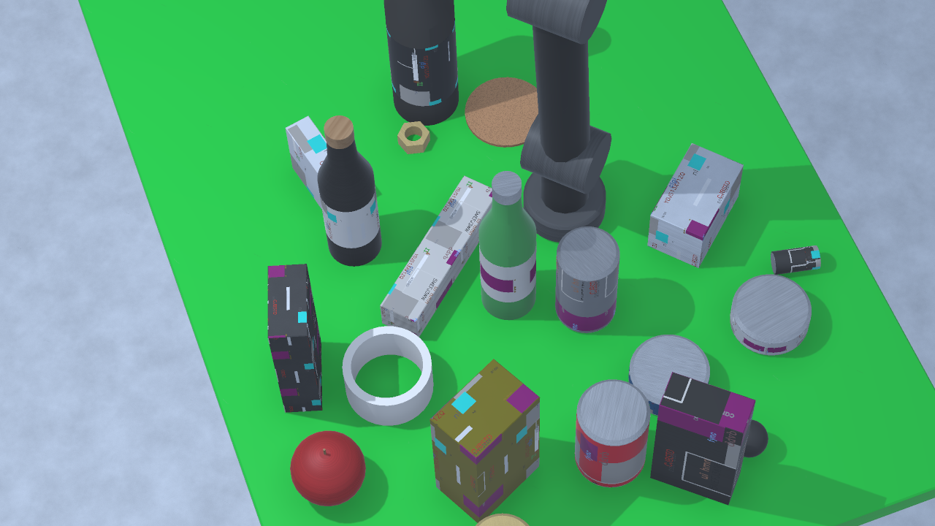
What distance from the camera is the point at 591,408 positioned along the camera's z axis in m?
2.073

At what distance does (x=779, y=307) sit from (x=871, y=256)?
1.004 meters

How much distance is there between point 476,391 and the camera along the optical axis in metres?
2.027

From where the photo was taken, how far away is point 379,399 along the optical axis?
215.3cm

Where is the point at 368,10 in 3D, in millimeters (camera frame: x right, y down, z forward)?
(-118, -301, 2467)

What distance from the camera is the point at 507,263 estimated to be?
7.037 feet

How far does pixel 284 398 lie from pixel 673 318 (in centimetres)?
43.0

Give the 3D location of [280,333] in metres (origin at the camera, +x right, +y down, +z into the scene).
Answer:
(-0.187, 0.070, 2.057)

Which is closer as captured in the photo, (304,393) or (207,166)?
(304,393)

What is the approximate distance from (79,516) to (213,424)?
0.236 metres

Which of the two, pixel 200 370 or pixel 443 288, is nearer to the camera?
pixel 443 288

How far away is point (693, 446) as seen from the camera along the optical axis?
2.050 m

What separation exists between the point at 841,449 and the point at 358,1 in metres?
0.792

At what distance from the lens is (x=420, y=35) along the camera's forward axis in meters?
2.231

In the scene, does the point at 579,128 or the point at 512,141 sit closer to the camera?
the point at 579,128

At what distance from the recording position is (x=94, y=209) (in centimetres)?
325.1

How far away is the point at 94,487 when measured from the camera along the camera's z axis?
301.1 centimetres
